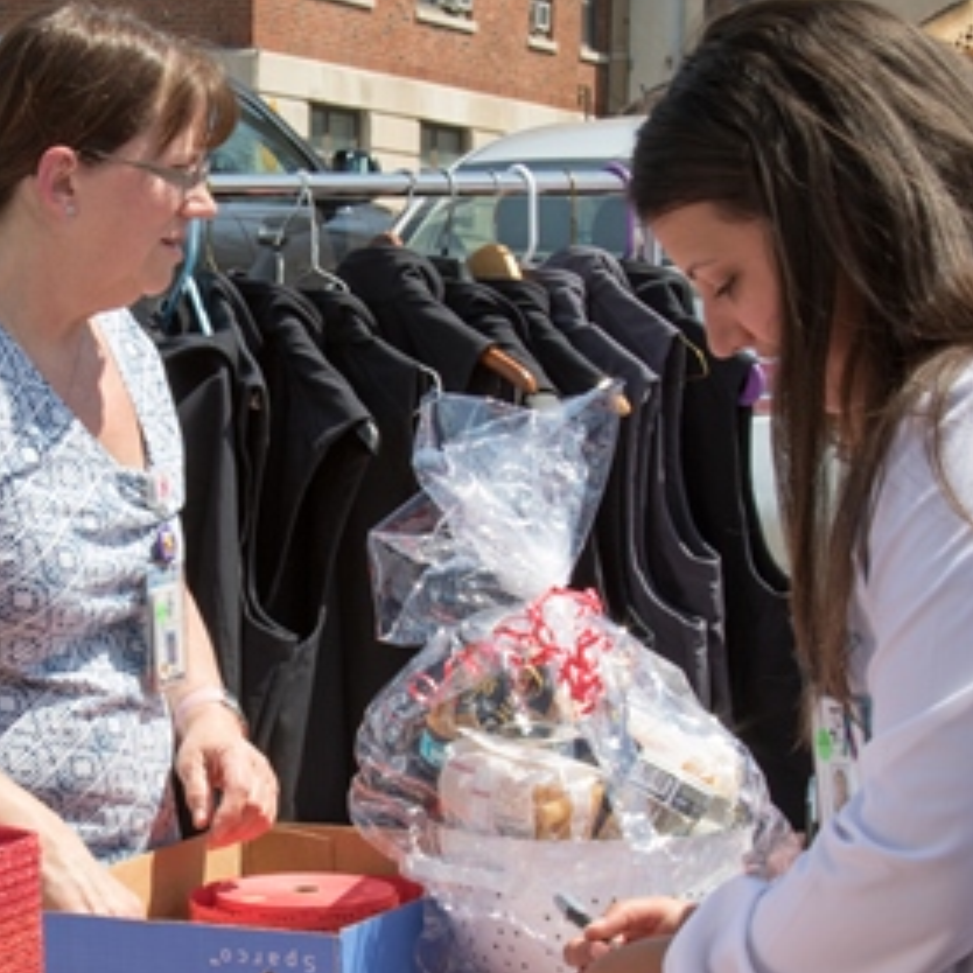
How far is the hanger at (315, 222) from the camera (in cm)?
487.3
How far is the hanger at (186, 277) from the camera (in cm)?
468.6
